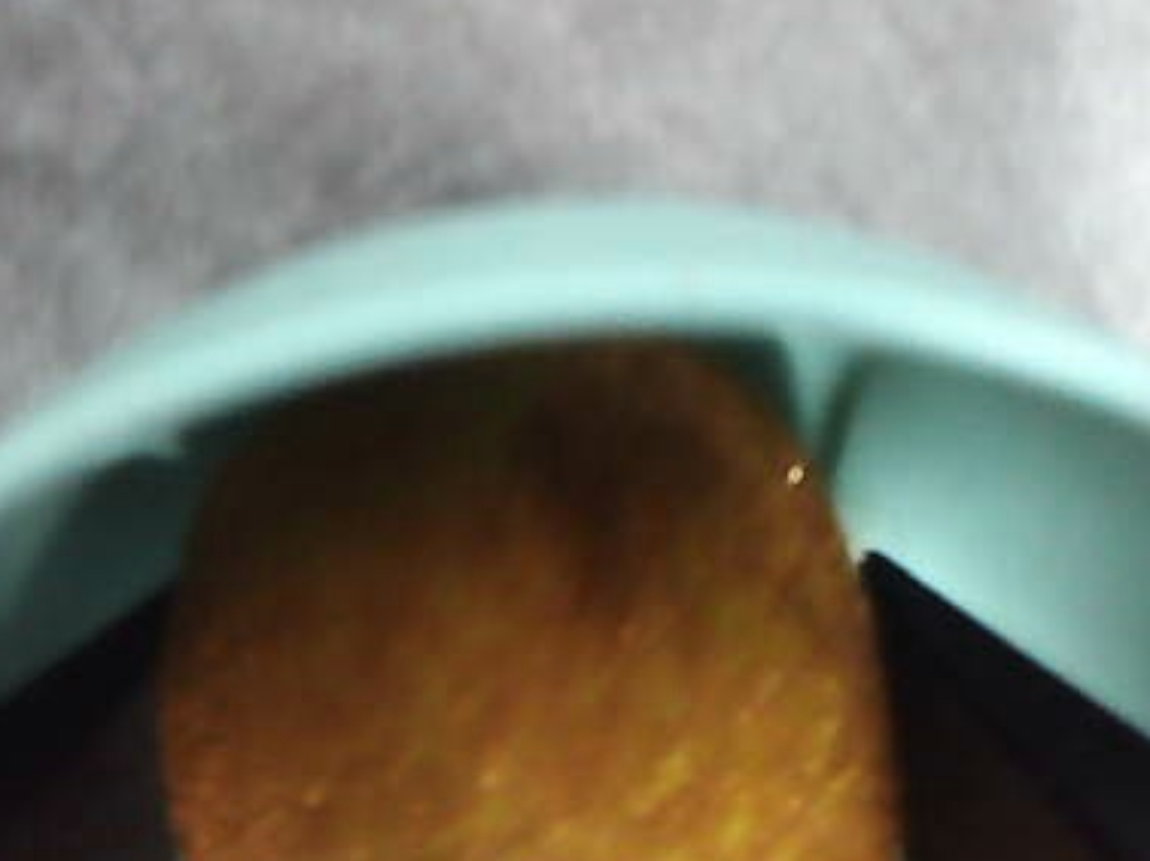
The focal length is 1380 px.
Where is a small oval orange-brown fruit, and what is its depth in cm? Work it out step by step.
Location: (524, 704)
Opposite edges: (165, 669), (877, 669)
Size in the image = 877 − 165 = 712 px
Real size ≈ 4.7 cm
Distance from the camera = focal length × real size ÷ size in the image = 1380 × 4.7 ÷ 712 = 9.1 cm
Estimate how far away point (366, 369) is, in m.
0.094
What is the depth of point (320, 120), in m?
0.118
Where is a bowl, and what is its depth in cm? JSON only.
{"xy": [1078, 494], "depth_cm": 13.5}
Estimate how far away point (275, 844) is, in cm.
8.7
